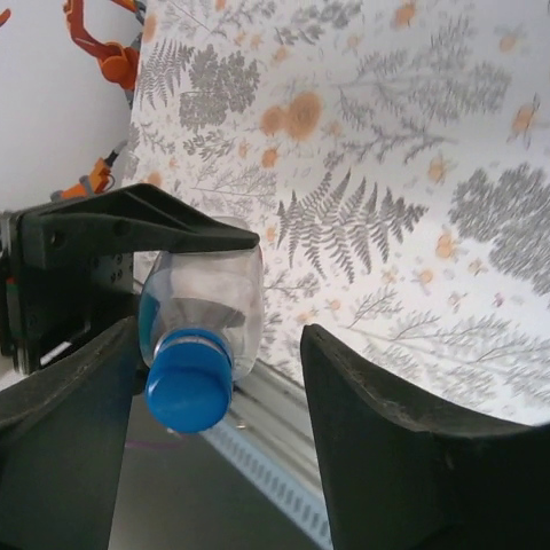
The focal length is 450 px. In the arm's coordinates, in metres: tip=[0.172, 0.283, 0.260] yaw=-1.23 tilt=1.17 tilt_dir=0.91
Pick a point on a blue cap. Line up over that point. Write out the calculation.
Blue cap: pixel (187, 377)
Where the gripper would land: (511, 308)
Gap right in the image ≈ -0.008 m
Gap up in the image ≈ -0.015 m
Image right, in the arm's axes = (cos(yaw), sin(yaw)) = (cos(-1.23), sin(-1.23)) = (0.334, -0.942)
Image up, in the arm's axes = (-sin(yaw), cos(yaw)) = (0.942, 0.334)
Move = gap right × image right + gap up × image up = -0.008 × (0.334, -0.942) + (-0.015) × (0.942, 0.334) = (-0.017, 0.003) m
Target = tip + move = (0.172, 0.283) + (-0.017, 0.003) = (0.155, 0.286) m
Length of the move = √((-0.017)² + 0.003²) = 0.017 m
Lined up before the move (within 0.02 m)? 0.017 < 0.02, so yes
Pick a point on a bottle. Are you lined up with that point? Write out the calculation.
Bottle: pixel (210, 292)
Where the gripper would land: (511, 308)
Gap right in the image ≈ -0.038 m
Gap up in the image ≈ 0.011 m
Image right, in the arm's axes = (cos(yaw), sin(yaw)) = (cos(-1.23), sin(-1.23)) = (0.334, -0.942)
Image up, in the arm's axes = (-sin(yaw), cos(yaw)) = (0.942, 0.334)
Move = gap right × image right + gap up × image up = -0.038 × (0.334, -0.942) + 0.011 × (0.942, 0.334) = (-0.002, 0.039) m
Target = tip + move = (0.172, 0.283) + (-0.002, 0.039) = (0.170, 0.322) m
Length of the move = √((-0.002)² + 0.039²) = 0.039 m
Lined up (within 0.02 m)? 0.039 ≥ 0.02, so no
